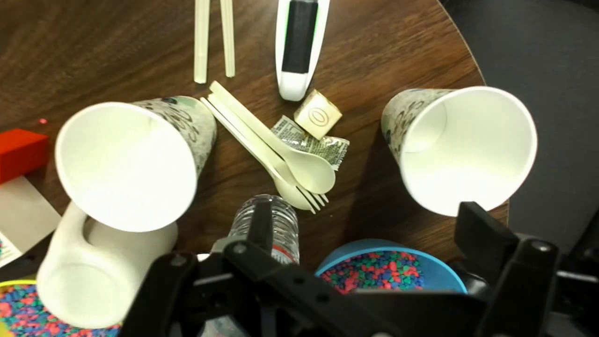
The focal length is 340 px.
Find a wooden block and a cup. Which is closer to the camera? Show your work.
Wooden block: pixel (24, 144), depth ≈ 30.8 cm
Cup: pixel (134, 146), depth ≈ 23.1 cm
Depths: 23.1 < 30.8
Closer to the camera: cup
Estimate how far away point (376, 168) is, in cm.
35.6
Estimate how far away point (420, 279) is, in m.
0.397
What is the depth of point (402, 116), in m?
0.252
